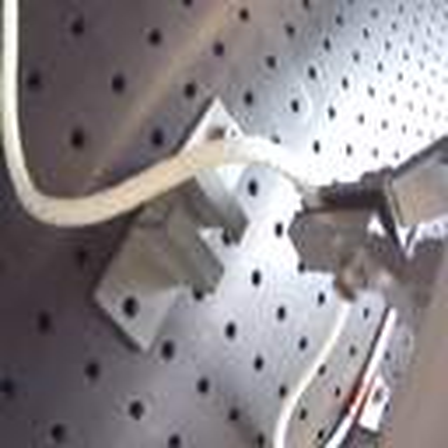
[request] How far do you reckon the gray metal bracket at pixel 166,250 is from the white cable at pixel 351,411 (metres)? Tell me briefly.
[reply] approx 0.177 m
